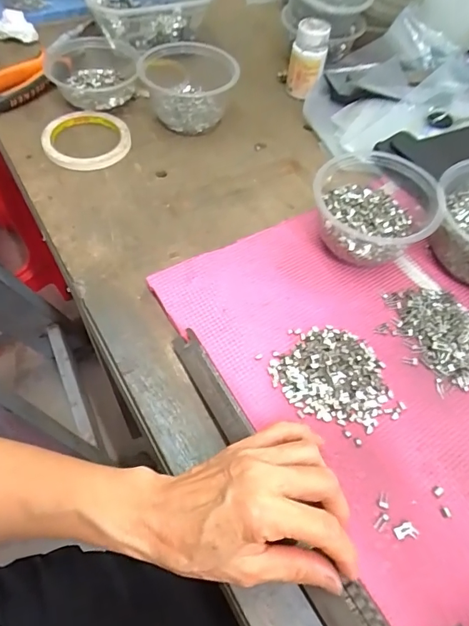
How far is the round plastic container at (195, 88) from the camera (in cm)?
55.1
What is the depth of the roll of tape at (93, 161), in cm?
51.8
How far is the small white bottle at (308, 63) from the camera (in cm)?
58.2
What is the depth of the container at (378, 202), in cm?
42.8
